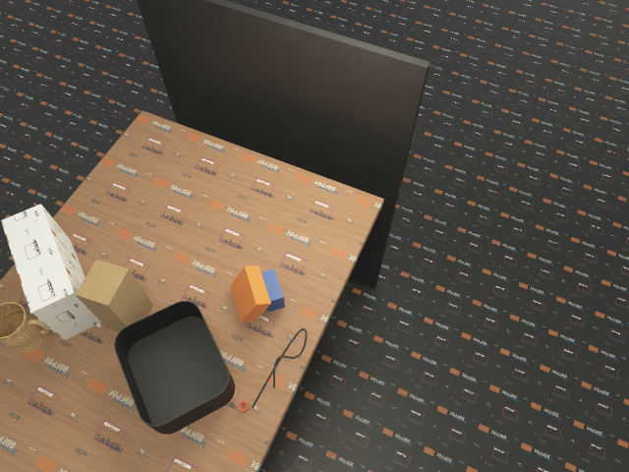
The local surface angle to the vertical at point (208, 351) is 90°.
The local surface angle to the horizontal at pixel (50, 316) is 90°.
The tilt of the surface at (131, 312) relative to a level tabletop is 90°.
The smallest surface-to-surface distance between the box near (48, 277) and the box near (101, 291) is 1.8 centimetres.
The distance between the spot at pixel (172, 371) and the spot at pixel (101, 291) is 23.7 centimetres.
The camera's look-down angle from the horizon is 60°.
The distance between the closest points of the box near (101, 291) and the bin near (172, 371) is 0.7 centimetres.
